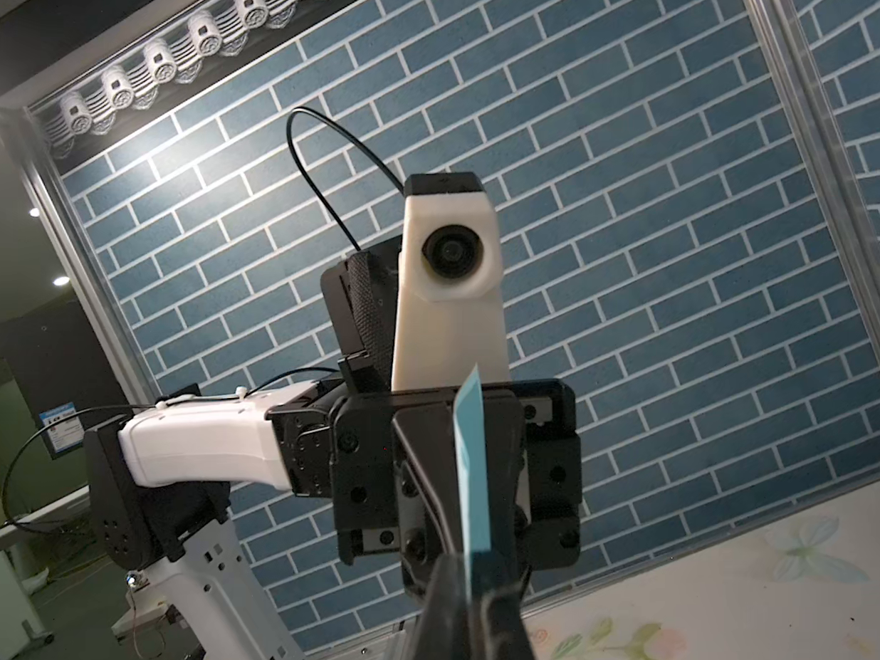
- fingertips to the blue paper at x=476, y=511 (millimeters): 13
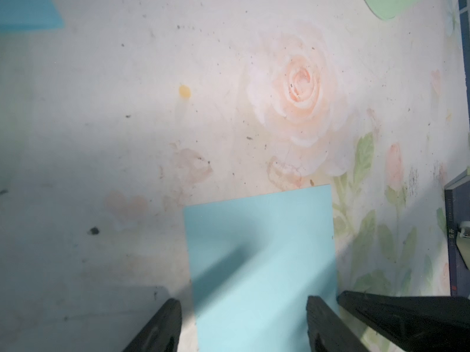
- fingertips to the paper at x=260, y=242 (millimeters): 35
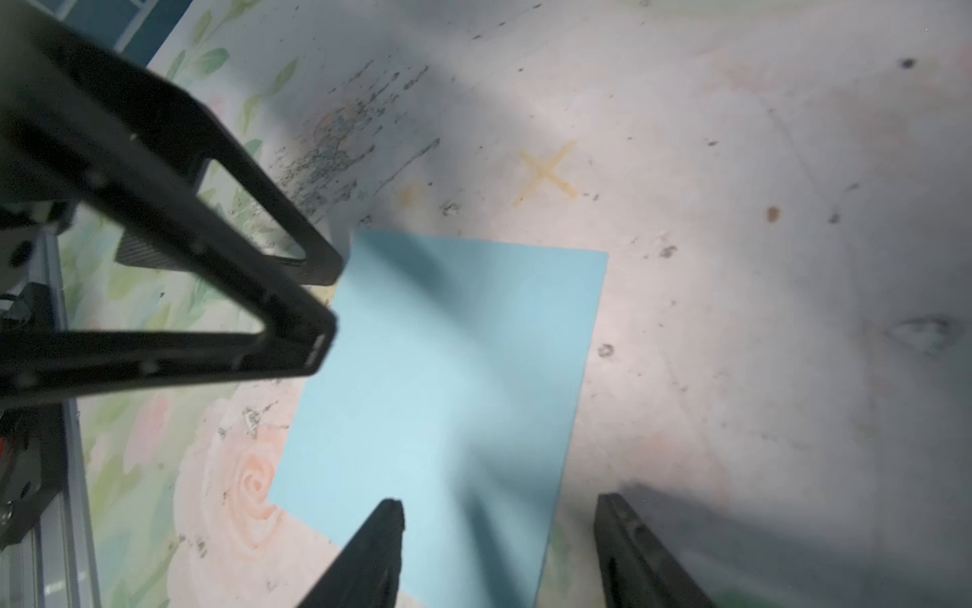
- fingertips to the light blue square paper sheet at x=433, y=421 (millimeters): 40
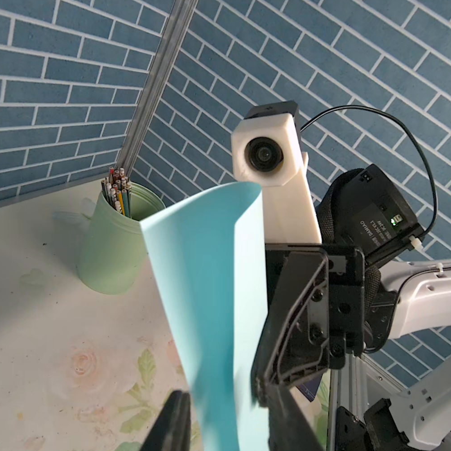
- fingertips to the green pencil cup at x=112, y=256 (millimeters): 427
